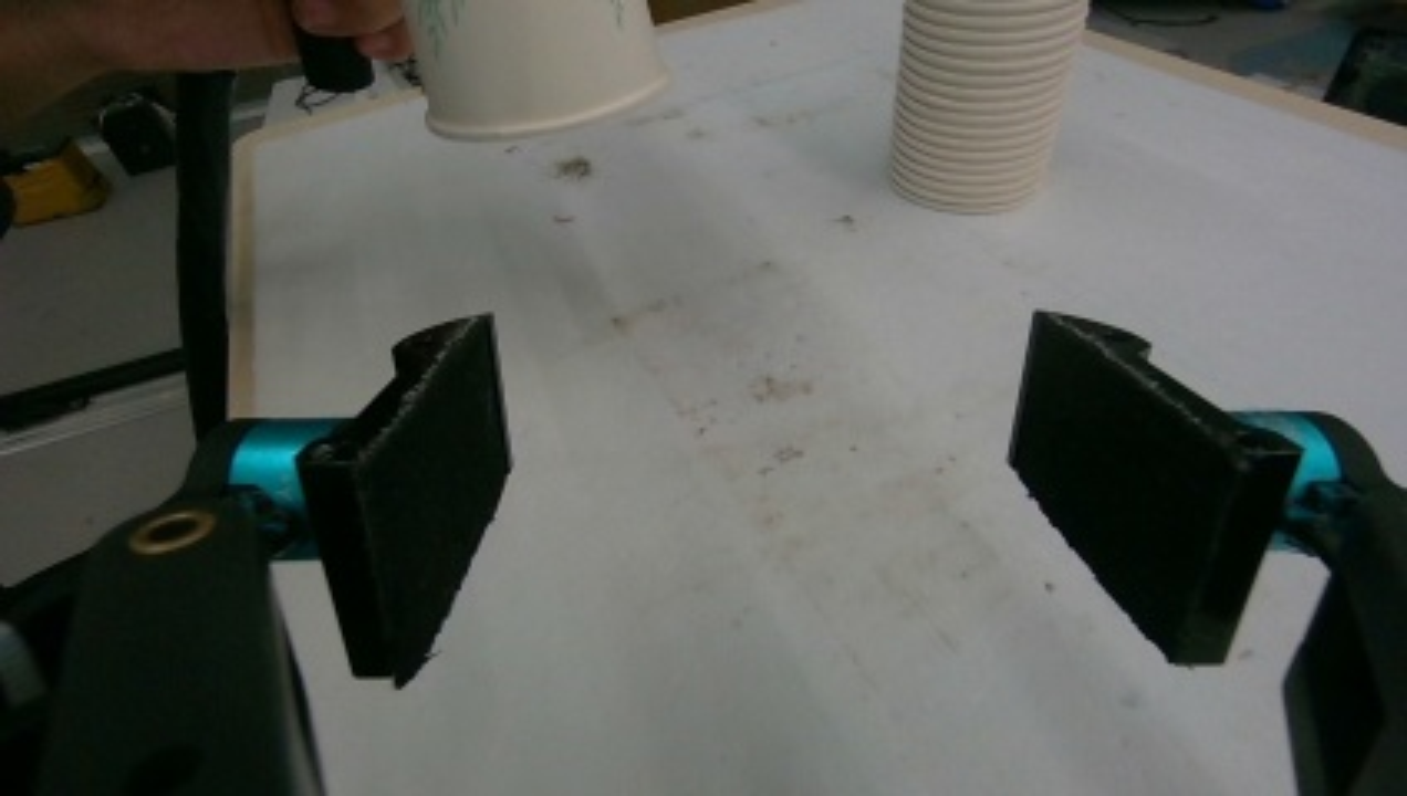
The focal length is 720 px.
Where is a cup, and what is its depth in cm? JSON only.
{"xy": [535, 64], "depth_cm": 17.8}
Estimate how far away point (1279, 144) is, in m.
0.35
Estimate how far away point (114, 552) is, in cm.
6.3
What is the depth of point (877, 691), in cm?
17.5
